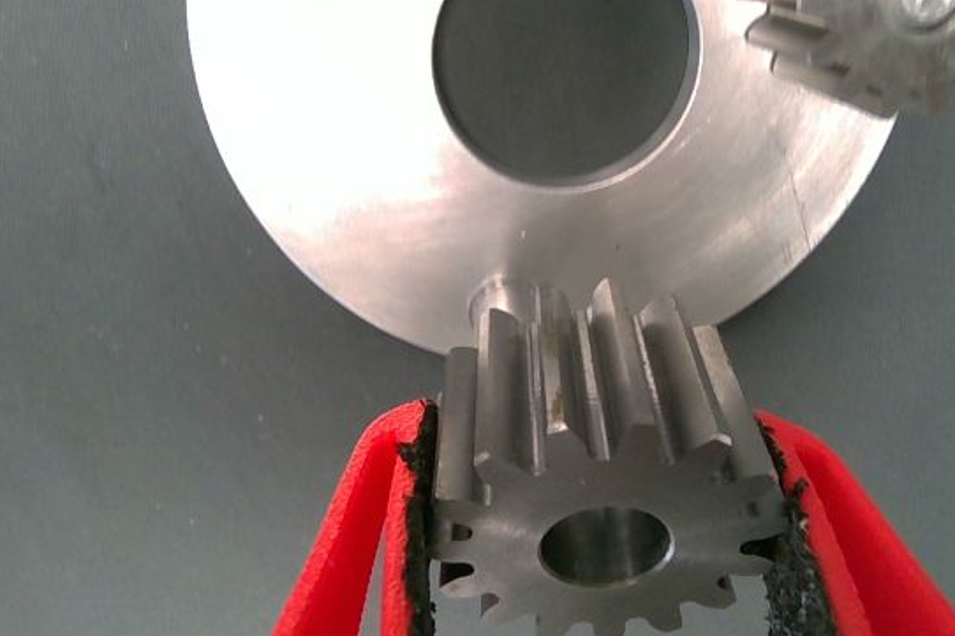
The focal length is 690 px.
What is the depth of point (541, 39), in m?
0.130
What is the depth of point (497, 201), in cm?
13.8
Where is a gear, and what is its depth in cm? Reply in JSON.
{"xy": [605, 478], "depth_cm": 7.5}
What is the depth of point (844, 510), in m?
0.073
